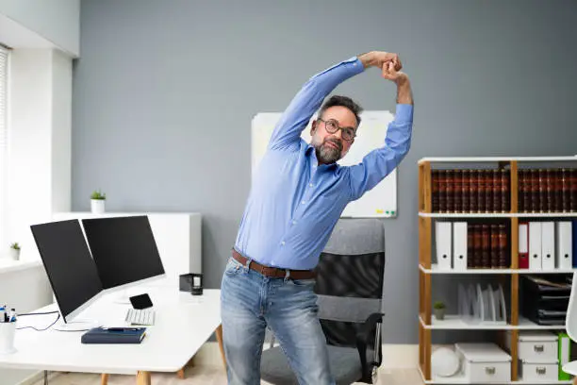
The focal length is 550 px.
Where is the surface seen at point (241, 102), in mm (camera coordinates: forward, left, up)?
(4215, 358, 691)

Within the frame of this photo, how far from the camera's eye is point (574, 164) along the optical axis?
4.06 metres

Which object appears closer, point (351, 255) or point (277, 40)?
point (351, 255)

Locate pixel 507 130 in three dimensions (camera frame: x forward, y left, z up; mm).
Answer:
(4117, -1643, 463)

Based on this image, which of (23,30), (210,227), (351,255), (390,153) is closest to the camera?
(390,153)

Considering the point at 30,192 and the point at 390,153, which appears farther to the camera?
the point at 30,192

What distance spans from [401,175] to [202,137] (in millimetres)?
1544

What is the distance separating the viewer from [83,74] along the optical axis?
4.30 m

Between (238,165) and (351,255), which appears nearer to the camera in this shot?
(351,255)

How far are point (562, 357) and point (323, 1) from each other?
9.97 feet

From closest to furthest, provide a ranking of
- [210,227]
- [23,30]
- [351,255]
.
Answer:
[351,255], [23,30], [210,227]

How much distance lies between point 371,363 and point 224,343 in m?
0.81

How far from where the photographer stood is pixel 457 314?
4062mm

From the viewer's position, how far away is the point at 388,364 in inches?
162

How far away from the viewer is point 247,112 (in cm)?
421

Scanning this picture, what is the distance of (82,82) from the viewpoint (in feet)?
14.1

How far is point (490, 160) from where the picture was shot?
3.85 metres

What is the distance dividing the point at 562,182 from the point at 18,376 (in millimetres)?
3805

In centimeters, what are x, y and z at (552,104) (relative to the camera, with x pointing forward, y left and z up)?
(411, -197, 66)

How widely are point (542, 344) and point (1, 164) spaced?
3980 mm

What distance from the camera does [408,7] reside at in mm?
4168

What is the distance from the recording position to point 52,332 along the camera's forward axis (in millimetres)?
2172

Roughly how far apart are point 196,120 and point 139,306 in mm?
1959
